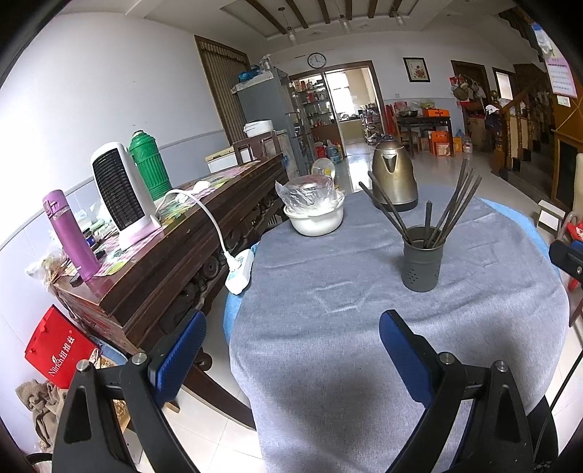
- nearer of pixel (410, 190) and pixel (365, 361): pixel (365, 361)
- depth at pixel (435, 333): 280mm
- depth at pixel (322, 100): 3810mm
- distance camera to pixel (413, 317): 322mm
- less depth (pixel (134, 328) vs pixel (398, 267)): pixel (134, 328)
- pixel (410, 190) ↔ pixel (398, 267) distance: 305mm
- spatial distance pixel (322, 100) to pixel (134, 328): 4842mm
